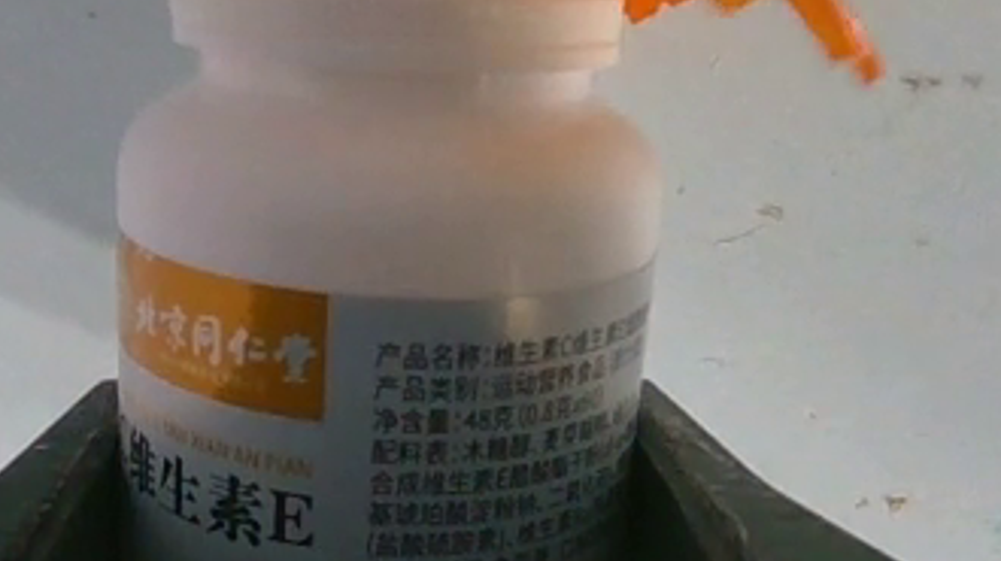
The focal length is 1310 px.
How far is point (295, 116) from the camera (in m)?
0.104
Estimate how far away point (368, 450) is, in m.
0.106
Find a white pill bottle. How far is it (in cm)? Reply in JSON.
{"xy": [389, 189], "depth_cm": 10.2}
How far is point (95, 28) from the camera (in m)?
0.184
